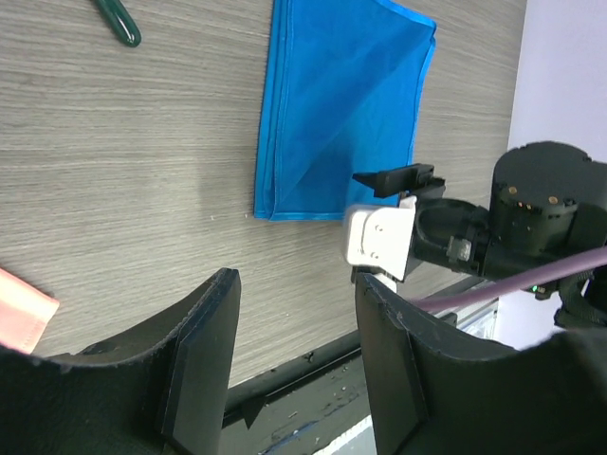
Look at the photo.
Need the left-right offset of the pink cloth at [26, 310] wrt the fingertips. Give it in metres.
That's 0.171 m to the left.

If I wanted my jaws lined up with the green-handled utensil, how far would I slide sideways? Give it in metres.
0.115 m to the left, roughly.

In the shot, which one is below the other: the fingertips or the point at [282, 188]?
The fingertips appear below the point at [282, 188] in the shot.

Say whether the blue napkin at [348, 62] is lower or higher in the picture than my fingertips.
In the picture, the blue napkin at [348, 62] appears higher than the fingertips.

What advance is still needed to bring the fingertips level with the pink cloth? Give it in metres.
The pink cloth is 0.029 m ahead.

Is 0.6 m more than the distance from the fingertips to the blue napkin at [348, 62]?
yes

